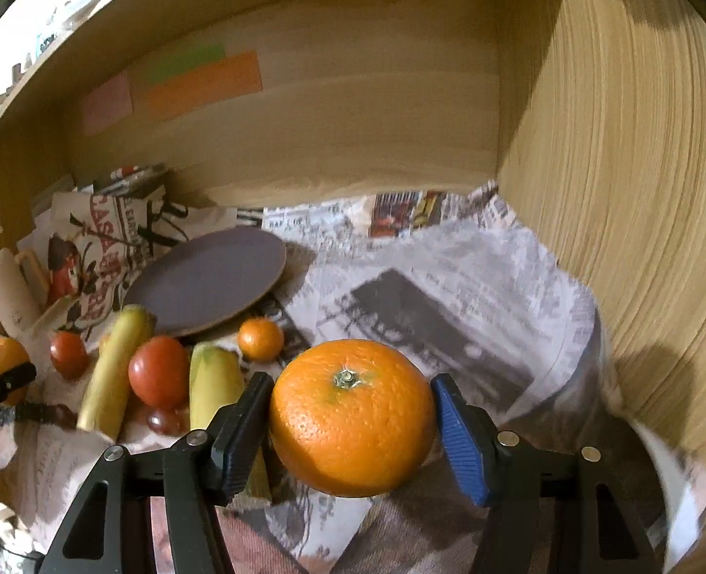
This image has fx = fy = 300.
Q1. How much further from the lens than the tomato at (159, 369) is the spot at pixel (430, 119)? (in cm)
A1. approx. 18.4 cm

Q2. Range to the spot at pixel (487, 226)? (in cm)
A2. approx. 37.0 cm

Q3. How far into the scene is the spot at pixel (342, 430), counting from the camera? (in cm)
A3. approx. 8.2 cm

